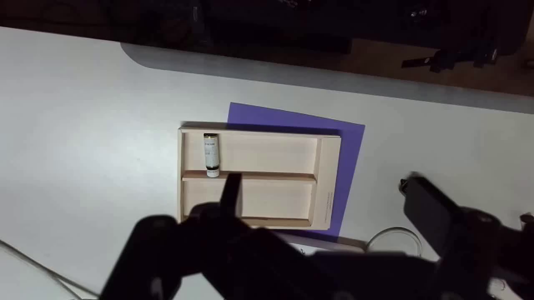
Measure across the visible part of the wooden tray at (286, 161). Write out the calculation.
Real span ≈ 28.9 cm
Opposite edges: (179, 174), (334, 183)
Apparent span = √((334 - 179)² + (183 - 174)²) = 155 px
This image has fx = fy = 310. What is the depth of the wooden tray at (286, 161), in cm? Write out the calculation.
Depth = focal length × real span / apparent span = 310 × 28.9 / 155 = 57.8 cm
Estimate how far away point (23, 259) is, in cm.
57.4
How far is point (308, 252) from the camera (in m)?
0.589
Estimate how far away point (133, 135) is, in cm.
53.6
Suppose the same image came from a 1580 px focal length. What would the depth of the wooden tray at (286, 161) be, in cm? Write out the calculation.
Depth = focal length × real span / apparent span = 1580 × 28.9 / 155 = 294.6 cm
